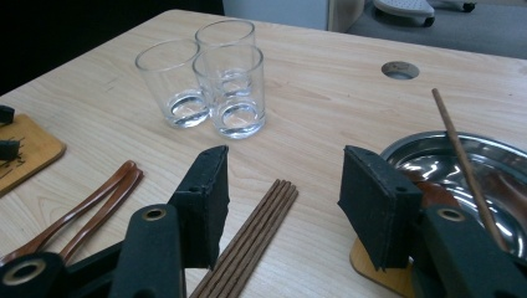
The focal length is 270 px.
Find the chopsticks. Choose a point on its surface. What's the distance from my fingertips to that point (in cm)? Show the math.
Where the fingertips would meet: at (283, 164), depth ≈ 11.2 cm
Chopsticks: at (254, 240), depth ≈ 22.5 cm
Forward = object depth − fingertip depth = 22.5 − 11.2 = 11.3 cm
Right of the fingertips ≈ -1.6 cm
Down from the fingertips ≈ 7.0 cm
Total distance = √(forward² + right² + down²) = √(11.3² + (-1.6)² + 7.0²) = 13.4 cm
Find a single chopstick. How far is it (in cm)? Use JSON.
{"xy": [464, 163], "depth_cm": 19.2}
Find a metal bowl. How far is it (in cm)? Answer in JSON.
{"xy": [436, 145], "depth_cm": 22.3}
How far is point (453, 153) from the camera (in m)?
0.222
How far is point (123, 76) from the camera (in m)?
0.449
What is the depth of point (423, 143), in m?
0.222
